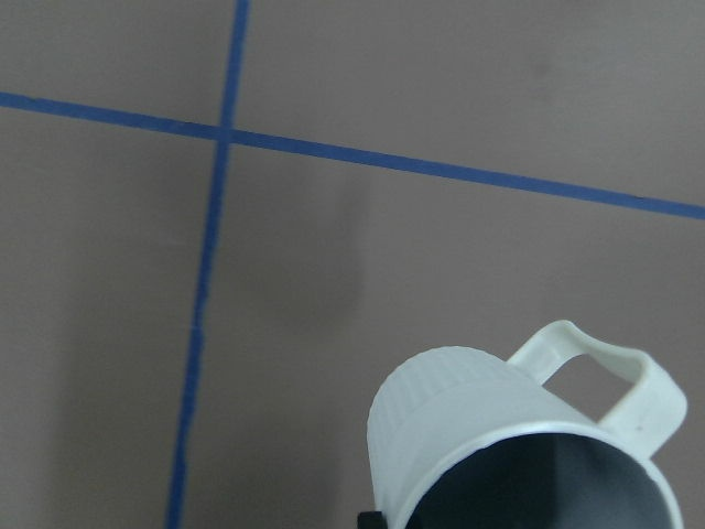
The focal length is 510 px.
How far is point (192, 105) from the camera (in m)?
0.380
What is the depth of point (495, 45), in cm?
39.5
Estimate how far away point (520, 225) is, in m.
0.393
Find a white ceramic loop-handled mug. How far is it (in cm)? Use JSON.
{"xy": [474, 446], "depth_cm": 14.2}
